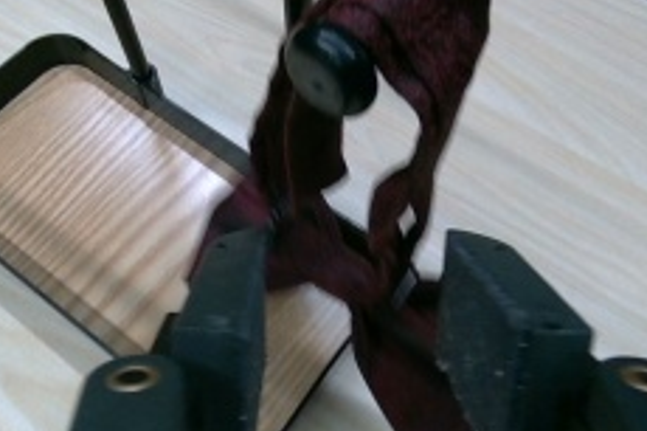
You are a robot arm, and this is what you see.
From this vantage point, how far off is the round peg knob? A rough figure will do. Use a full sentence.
The camera is separated from the round peg knob by 3 inches.
